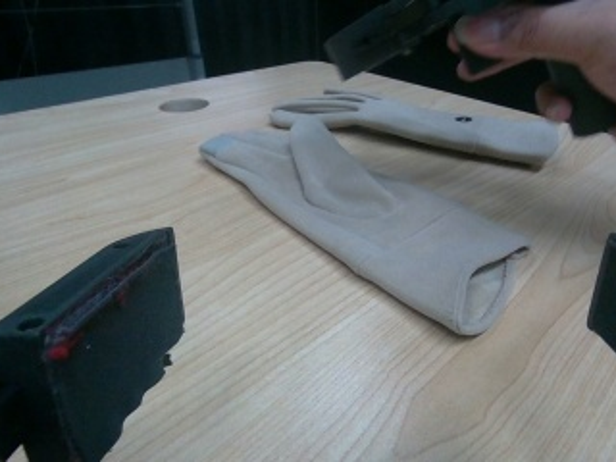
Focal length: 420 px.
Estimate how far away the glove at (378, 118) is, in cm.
36.3
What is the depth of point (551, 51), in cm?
18.3
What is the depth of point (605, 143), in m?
0.361
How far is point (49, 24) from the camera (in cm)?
130.7
